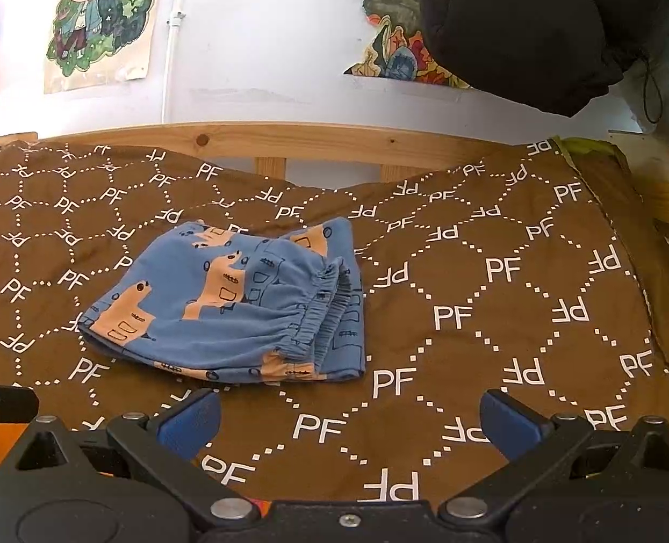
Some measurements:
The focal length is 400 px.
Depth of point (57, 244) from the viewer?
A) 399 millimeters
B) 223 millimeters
A

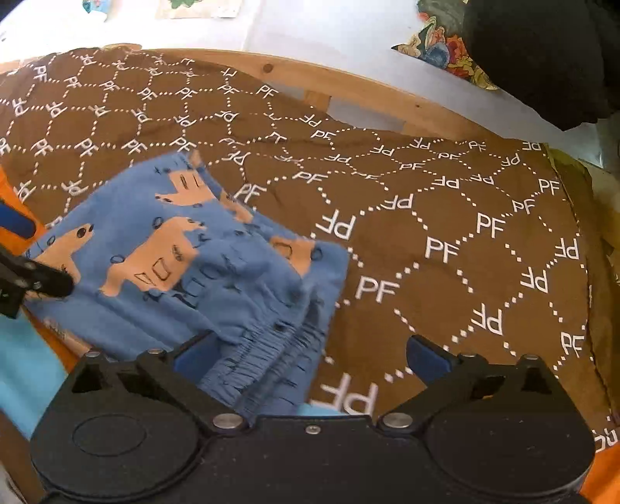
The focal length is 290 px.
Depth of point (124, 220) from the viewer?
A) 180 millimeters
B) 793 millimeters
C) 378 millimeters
A

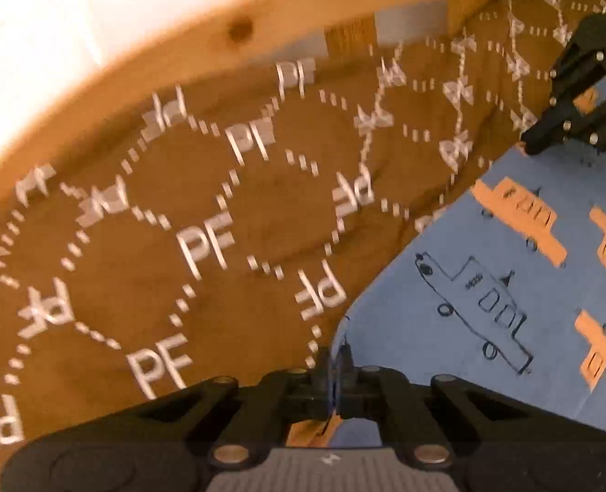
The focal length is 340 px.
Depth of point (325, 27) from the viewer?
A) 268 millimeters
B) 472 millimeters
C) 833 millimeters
A

